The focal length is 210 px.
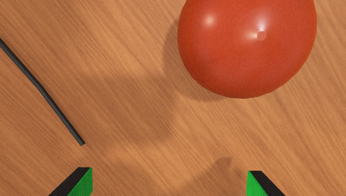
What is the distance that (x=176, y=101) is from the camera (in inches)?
5.33

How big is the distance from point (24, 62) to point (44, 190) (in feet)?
0.324

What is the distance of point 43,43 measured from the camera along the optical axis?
130mm

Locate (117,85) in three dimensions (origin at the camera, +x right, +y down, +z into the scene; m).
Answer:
(-0.035, -0.008, 0.135)

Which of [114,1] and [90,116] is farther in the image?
[90,116]

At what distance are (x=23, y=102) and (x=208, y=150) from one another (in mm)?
130

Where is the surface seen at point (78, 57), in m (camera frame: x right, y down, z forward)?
(-0.059, -0.025, 0.131)

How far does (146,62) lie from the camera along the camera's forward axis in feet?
0.425

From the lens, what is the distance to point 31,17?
0.126 metres

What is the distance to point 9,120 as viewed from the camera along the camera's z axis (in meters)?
0.148

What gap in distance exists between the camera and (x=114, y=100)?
138 mm

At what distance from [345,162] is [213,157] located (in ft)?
0.283

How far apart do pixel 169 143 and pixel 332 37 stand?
4.55 inches

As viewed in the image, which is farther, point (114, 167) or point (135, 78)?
point (114, 167)

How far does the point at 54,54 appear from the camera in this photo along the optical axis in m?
0.132

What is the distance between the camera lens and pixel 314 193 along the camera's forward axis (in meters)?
0.148

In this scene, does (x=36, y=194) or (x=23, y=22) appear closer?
(x=23, y=22)
